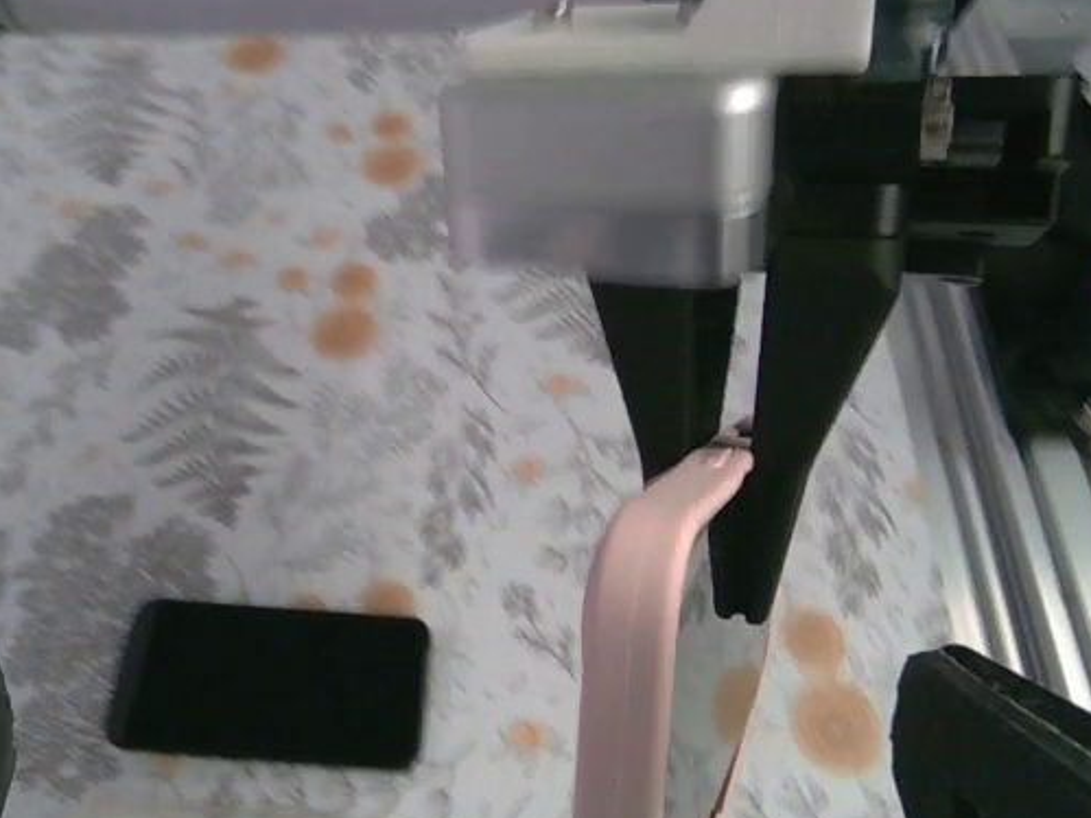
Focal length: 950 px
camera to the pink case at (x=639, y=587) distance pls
12.4cm

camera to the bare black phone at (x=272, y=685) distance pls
43.8cm

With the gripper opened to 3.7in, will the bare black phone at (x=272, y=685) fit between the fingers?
Yes

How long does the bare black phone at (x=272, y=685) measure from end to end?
14.4cm

